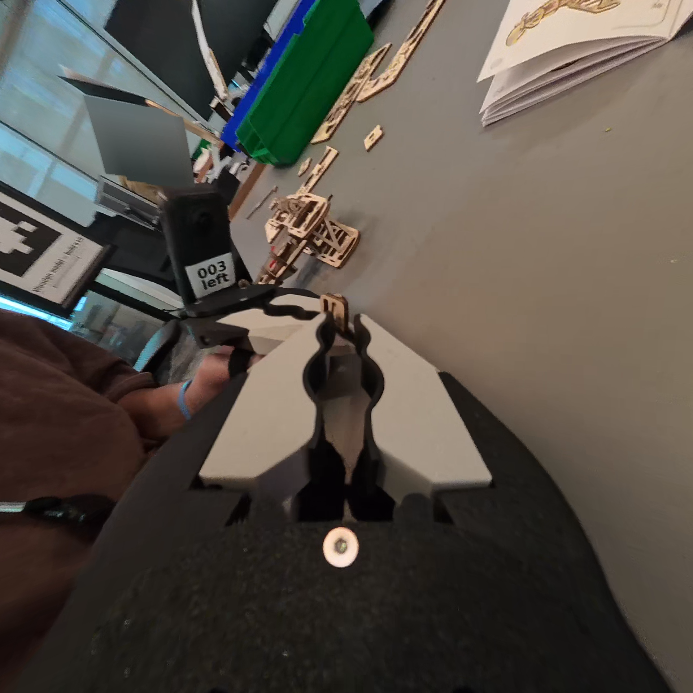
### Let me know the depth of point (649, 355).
Roughly 9.7 centimetres.

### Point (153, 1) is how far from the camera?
Roughly 261.5 centimetres.

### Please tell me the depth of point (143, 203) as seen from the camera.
Roughly 172.4 centimetres.

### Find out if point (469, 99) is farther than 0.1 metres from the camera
Yep.

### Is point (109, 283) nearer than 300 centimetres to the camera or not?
Nope.

